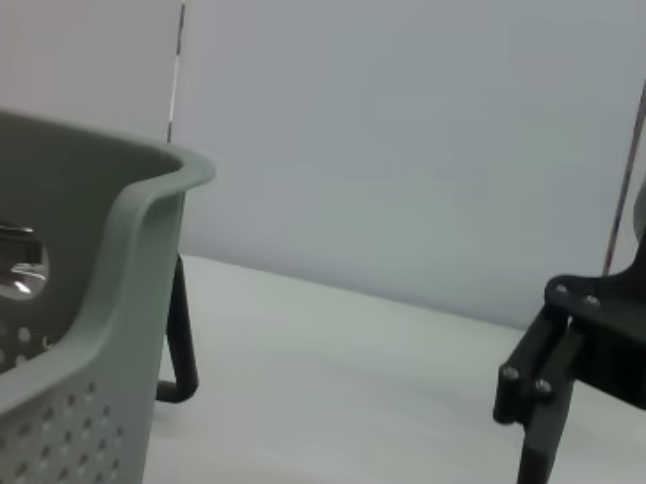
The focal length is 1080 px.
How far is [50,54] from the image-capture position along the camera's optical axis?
0.80 m

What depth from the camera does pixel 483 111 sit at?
85.1cm

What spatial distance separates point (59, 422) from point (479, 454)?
0.39 metres

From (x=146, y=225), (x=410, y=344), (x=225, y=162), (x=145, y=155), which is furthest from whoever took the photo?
(x=225, y=162)

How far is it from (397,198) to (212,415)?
0.32 m

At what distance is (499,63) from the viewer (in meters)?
0.84

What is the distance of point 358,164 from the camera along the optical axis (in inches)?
35.04

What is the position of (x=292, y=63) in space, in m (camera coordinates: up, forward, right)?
(0.147, 0.891, -0.025)

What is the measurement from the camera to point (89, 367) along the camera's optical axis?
0.902 ft

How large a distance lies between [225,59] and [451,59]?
192mm

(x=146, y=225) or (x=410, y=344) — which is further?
(x=410, y=344)

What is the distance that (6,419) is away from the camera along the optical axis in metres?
0.24

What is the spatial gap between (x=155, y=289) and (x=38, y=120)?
8.9 cm

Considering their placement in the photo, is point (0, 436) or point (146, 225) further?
point (146, 225)

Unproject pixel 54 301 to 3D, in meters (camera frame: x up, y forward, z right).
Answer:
(-0.020, 0.370, -0.090)

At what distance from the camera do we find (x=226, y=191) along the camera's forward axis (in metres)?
0.93

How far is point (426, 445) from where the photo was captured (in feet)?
2.02

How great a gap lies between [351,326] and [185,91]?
26.3 centimetres

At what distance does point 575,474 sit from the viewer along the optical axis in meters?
0.61

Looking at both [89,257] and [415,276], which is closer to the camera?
[89,257]

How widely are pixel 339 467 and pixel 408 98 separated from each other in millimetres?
381

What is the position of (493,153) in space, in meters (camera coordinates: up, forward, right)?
(0.070, 0.853, 0.135)

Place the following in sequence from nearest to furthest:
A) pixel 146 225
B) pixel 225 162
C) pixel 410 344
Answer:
pixel 146 225, pixel 410 344, pixel 225 162
